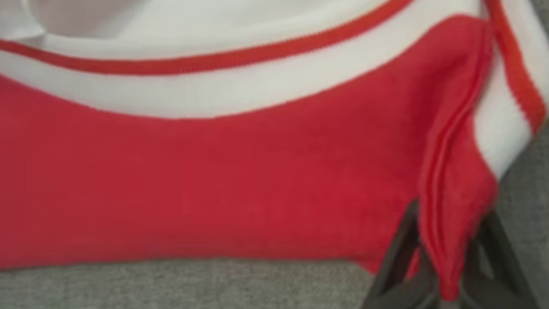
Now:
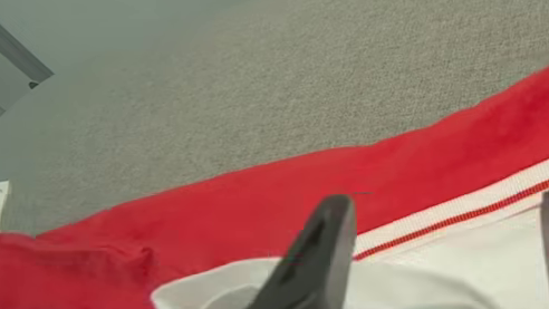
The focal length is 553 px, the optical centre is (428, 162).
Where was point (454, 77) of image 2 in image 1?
out of view
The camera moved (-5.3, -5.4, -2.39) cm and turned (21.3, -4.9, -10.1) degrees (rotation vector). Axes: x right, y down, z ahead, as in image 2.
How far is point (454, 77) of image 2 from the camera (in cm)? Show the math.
In image 1: out of view, so can't triangulate
Depth by eye ≈ 26.2 cm
